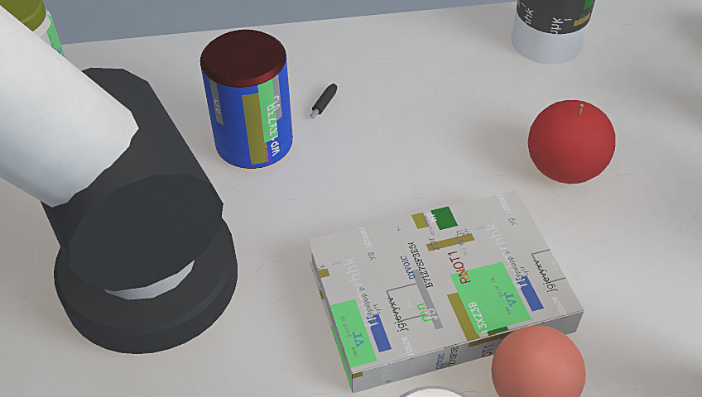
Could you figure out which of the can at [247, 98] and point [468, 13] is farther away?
point [468, 13]
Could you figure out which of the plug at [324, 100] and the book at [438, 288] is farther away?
plug
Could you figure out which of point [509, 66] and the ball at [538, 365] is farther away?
point [509, 66]
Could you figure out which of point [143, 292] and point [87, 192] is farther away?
point [143, 292]
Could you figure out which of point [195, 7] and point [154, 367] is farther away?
point [195, 7]
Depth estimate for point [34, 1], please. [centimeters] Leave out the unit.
71.3
